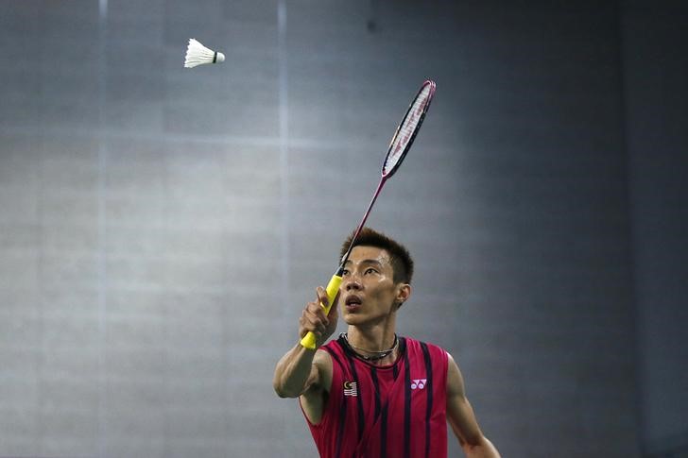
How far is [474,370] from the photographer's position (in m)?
12.0

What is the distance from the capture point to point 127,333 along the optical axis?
438 inches

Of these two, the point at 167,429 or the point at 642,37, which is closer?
the point at 167,429

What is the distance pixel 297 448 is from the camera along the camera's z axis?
37.1ft

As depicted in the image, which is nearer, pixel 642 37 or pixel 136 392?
pixel 136 392

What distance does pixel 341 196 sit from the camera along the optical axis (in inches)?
468

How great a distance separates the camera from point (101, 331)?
11062mm

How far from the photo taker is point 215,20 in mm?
11883

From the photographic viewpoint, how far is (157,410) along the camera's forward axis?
1104 centimetres

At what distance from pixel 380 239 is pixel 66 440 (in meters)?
4.13

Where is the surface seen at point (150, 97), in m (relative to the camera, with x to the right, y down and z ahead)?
(-1.12, -0.76, 11.52)

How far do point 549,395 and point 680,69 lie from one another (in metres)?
2.50

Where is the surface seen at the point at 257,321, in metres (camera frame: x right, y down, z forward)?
(-0.50, 0.53, 11.45)

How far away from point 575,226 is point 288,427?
242 cm

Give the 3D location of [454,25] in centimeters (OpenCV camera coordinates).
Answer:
(70, -130, 1262)

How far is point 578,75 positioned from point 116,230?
3.38m

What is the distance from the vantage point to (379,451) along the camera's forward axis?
6.76 meters

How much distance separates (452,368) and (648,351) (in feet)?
17.6

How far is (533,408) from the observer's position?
1205 centimetres

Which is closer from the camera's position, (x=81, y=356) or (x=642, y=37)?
(x=81, y=356)

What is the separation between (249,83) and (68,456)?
253cm
